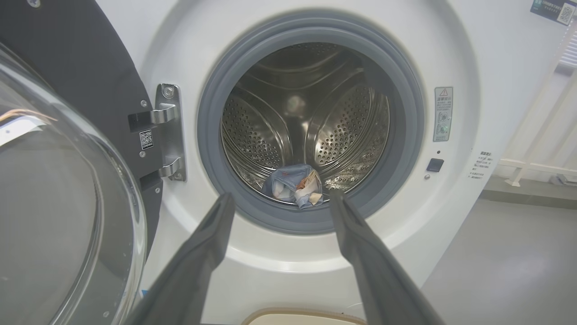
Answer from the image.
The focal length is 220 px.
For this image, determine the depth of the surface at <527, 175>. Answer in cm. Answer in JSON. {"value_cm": 113.6}
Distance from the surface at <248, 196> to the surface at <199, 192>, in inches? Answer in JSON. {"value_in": 3.2}
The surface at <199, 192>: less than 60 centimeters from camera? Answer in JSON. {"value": true}
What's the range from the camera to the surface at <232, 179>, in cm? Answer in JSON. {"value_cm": 36.7}
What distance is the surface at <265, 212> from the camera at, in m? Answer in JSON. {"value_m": 0.380}
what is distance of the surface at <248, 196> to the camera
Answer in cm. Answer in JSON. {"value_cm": 38.1}
